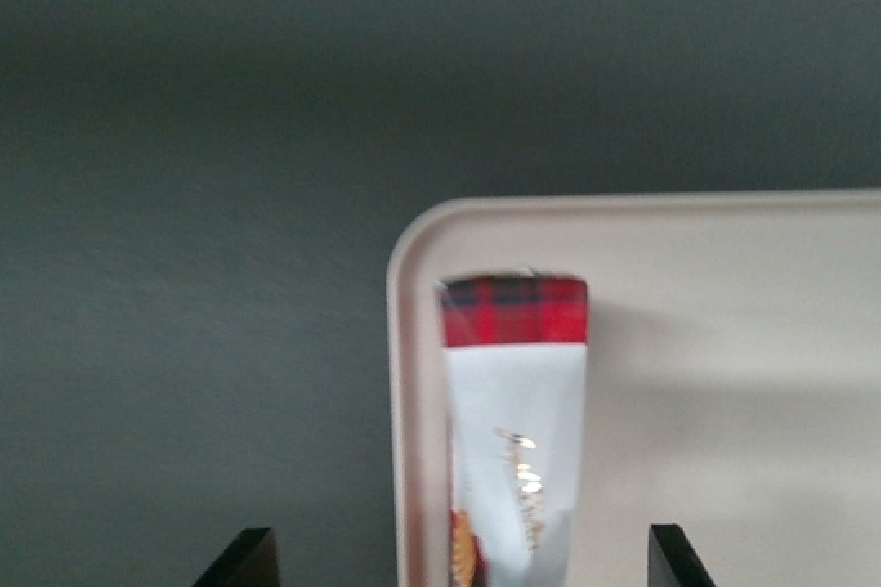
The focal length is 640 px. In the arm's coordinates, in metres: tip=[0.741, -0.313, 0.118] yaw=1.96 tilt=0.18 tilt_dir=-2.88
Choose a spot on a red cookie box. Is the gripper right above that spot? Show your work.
Red cookie box: pixel (514, 501)
Spot straight below the gripper: (460, 514)
Error right in the image ≈ 0.014 m
Error up in the image ≈ 0.006 m
Image right, in the arm's axes = (cos(yaw), sin(yaw)) = (cos(1.96), sin(1.96)) = (-0.379, 0.925)
Image up, in the arm's axes = (-sin(yaw), cos(yaw)) = (-0.925, -0.379)
Move = error right × image right + error up × image up = 0.014 × (-0.379, 0.925) + 0.006 × (-0.925, -0.379) = (-0.011, 0.011) m
Target = tip + move = (0.741, -0.313) + (-0.011, 0.011) = (0.730, -0.302) m
Distance to move = √((-0.011)² + 0.011²) = 0.016 m
Lined up (within 0.02 m)? 0.016 < 0.02, so yes
